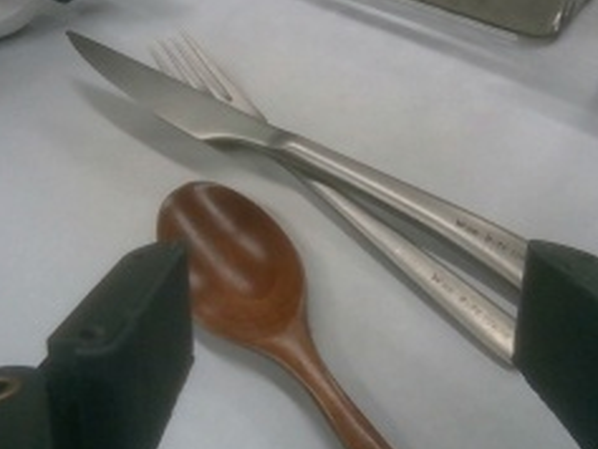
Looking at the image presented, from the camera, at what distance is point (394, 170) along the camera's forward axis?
0.207 meters

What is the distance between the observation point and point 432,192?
0.199 meters

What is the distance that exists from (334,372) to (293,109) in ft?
0.384

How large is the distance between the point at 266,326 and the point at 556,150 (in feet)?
0.407

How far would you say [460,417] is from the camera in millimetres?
153

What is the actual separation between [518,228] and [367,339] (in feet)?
0.212

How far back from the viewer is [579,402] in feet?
0.263

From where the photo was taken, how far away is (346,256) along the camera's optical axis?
0.622ft

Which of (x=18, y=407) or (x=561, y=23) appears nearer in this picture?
(x=18, y=407)

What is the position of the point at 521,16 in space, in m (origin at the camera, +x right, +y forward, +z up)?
(0.092, 0.227, 0.086)

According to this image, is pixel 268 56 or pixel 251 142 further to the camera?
pixel 268 56

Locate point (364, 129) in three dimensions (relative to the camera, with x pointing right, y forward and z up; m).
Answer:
(0.026, 0.221, 0.038)

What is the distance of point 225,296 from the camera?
0.172 meters

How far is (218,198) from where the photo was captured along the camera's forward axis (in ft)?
0.624

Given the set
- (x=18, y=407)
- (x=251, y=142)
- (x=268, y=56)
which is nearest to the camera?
(x=18, y=407)

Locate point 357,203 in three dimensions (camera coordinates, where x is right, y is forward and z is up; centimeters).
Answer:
(2.1, 19.5, 0.8)

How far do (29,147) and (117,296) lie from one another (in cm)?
20.1

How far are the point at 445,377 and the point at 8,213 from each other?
183 mm

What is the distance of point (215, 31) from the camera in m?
0.276

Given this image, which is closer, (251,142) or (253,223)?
(253,223)

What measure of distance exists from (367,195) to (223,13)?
147 mm

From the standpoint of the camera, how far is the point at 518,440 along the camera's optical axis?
147mm

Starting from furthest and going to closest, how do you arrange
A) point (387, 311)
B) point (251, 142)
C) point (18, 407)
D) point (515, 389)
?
1. point (251, 142)
2. point (387, 311)
3. point (515, 389)
4. point (18, 407)
